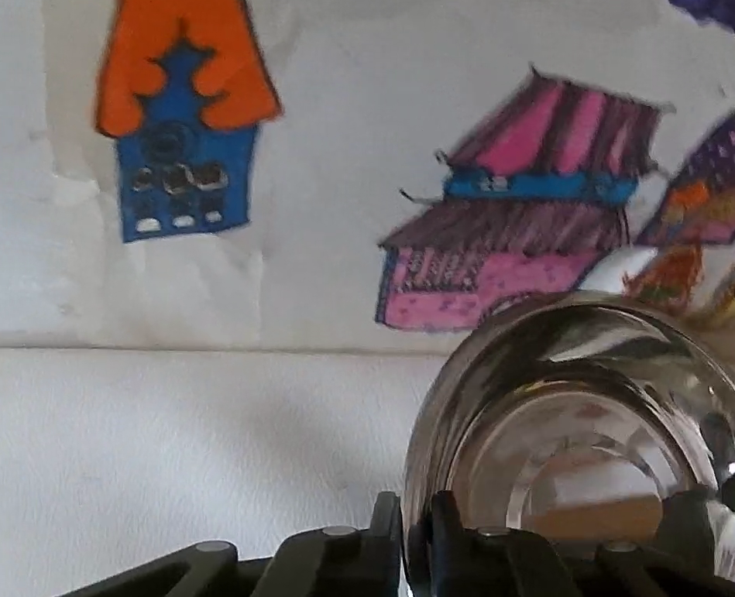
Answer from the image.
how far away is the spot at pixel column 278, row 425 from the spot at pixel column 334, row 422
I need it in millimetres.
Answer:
Best guess: 20 mm.
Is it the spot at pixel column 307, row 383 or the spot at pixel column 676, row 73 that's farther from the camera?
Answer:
The spot at pixel column 307, row 383.
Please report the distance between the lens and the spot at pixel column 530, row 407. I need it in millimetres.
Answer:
About 184 mm.
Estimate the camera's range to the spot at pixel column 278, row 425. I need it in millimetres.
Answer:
That's 191 mm.
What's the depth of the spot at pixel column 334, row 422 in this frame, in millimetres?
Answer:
196 mm or so.
